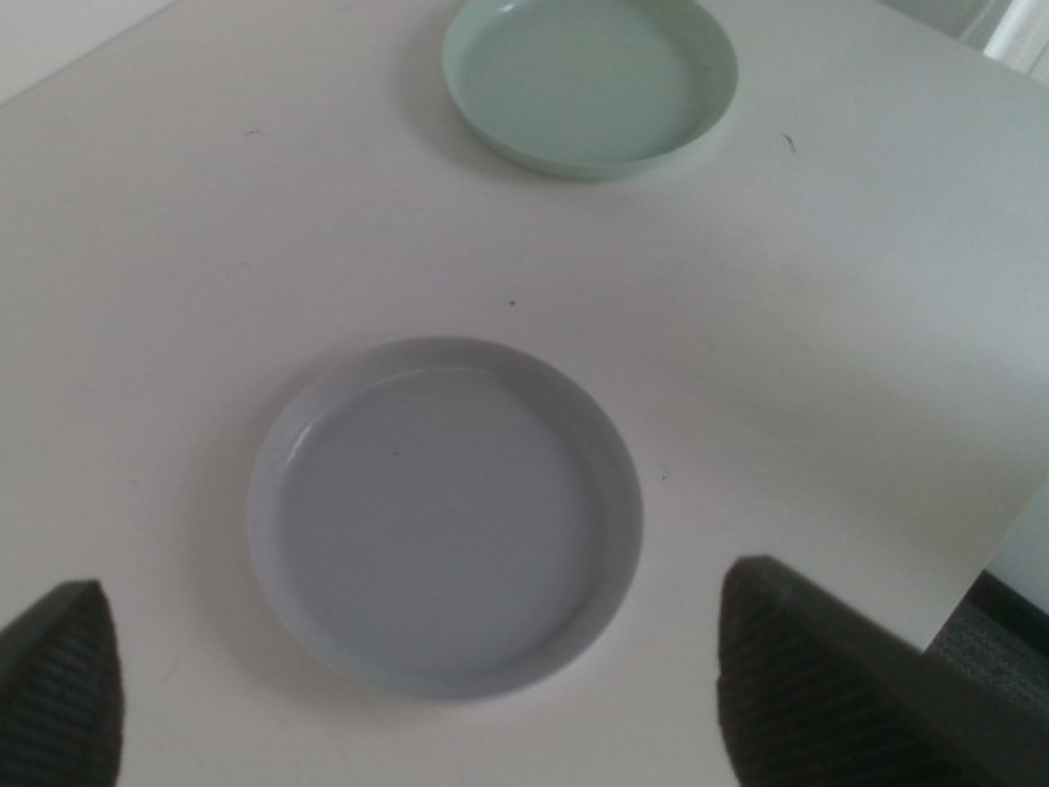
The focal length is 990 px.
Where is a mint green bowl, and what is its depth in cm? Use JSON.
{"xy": [591, 79], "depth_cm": 68.6}
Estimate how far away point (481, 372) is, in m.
0.543
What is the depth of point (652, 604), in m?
0.468
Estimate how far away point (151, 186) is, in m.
0.645
